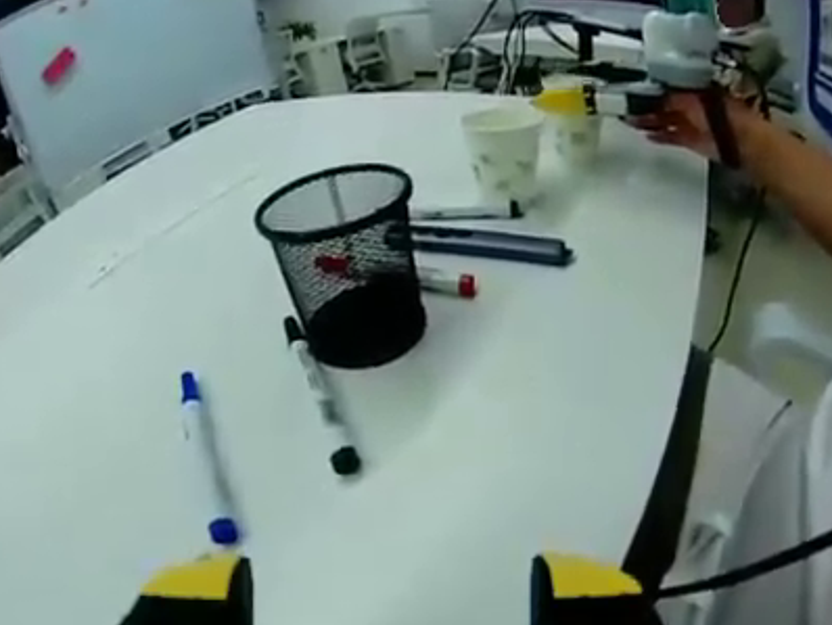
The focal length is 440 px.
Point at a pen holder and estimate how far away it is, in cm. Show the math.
Position in the image: (358, 193)
Endpoints: (282, 274), (413, 260)
Span in the image = sqrt((413 - 282)^2 + (274 - 260)^2) = 132 px
Real span: about 7.3 cm
Depth = focal length * real span / span in the image = 440 * 7.3 / 132 = 24.3 cm
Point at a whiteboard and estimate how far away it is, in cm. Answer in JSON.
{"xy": [162, 36], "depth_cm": 96.5}
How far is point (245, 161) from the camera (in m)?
0.660
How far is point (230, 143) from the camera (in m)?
0.800
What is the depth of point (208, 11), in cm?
102.5
